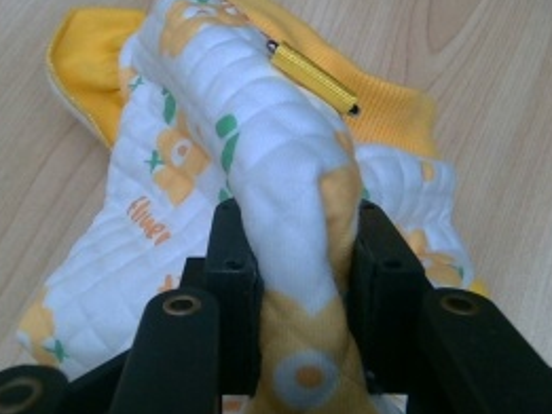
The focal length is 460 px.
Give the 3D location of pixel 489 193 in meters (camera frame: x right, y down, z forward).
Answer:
(0.089, -0.006, 0.197)

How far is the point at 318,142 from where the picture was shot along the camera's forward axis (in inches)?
3.32

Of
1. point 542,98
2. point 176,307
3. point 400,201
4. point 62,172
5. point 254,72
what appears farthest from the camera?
point 542,98

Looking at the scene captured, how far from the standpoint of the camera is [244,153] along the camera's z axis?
0.275 feet

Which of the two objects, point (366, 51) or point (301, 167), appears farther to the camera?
point (366, 51)

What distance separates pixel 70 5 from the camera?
209 millimetres

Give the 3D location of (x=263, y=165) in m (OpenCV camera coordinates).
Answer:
(-0.002, -0.007, 0.081)

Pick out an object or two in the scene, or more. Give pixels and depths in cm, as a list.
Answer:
- garment (244,144): 8.4 cm

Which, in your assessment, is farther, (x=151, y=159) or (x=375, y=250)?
(x=151, y=159)

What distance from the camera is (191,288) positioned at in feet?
0.241

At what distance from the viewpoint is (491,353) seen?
0.204ft

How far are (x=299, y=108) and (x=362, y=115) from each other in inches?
2.05

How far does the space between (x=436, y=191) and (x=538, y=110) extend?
0.103 metres

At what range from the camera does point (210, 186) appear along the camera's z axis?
0.410 ft

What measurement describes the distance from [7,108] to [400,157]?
0.550 ft

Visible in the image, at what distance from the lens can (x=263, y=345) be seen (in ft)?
0.255

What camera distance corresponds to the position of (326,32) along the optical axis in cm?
21.2

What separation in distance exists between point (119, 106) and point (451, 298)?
0.144 metres
